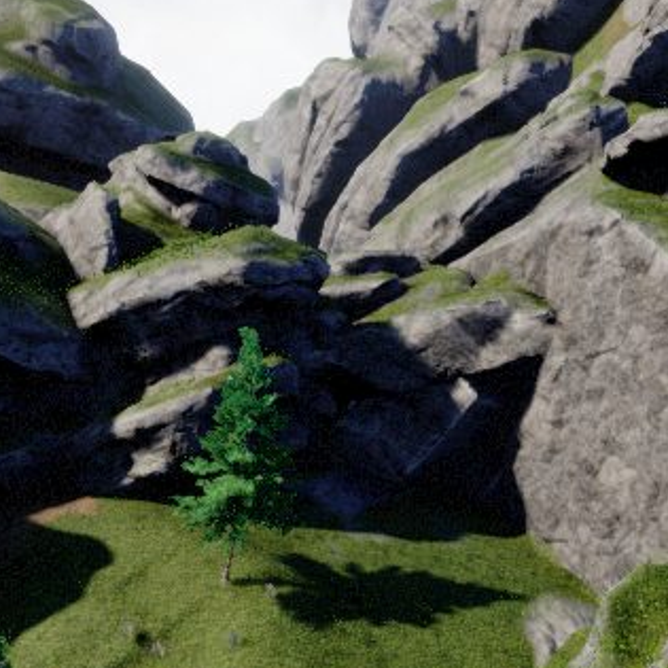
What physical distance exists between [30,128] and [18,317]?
26.1 m

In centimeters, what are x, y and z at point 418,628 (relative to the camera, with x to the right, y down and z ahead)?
(364, 1207, 2775)

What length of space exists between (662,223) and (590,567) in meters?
16.8

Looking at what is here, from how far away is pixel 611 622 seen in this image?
21.7 meters

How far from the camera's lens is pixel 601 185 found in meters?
34.8

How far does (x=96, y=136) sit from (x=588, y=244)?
4142 cm

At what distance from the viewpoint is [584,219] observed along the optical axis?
32139mm

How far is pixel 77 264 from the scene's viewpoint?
3805cm

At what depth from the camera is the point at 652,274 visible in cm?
2855

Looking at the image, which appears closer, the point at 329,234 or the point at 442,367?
the point at 442,367

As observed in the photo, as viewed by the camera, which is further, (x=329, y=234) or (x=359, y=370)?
(x=329, y=234)

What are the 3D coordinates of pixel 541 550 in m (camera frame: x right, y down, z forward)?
(10.99, 11.29, 34.37)

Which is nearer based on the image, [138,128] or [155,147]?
[155,147]

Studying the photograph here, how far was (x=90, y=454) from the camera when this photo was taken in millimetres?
35799

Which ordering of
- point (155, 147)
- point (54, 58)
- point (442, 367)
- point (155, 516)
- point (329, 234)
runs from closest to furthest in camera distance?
point (155, 516) → point (442, 367) → point (155, 147) → point (54, 58) → point (329, 234)

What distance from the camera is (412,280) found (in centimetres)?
4161

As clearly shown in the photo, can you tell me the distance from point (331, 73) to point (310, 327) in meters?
44.9

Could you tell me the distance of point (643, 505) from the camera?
28155 mm

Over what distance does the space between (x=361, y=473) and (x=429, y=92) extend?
47.4 m

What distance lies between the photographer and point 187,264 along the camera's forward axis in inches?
1289

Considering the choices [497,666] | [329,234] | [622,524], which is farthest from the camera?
[329,234]

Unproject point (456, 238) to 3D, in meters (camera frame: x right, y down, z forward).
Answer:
(8.67, -6.60, 45.83)

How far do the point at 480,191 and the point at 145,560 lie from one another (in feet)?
99.7
